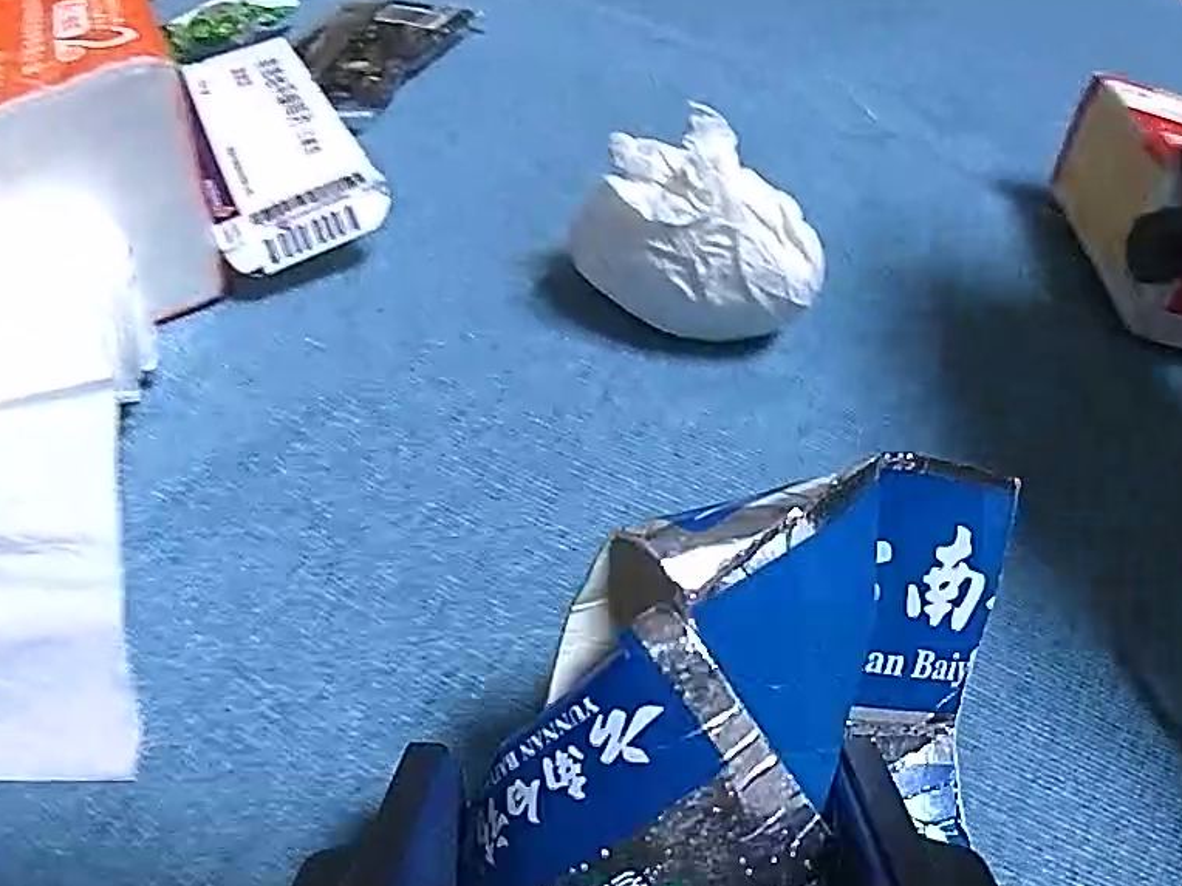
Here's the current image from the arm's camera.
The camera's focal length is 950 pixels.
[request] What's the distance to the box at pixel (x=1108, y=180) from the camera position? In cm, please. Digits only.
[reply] 25.6
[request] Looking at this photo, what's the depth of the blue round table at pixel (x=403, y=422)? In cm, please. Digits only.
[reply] 20.2
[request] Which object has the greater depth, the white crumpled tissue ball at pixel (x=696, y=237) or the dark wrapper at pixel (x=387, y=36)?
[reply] dark wrapper
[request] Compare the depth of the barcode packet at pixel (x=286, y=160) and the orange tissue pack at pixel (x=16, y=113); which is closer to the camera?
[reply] orange tissue pack
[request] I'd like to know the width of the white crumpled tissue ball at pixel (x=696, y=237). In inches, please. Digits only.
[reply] 2.3
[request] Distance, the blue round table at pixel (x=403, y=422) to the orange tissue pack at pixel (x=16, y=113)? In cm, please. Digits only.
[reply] 11.3
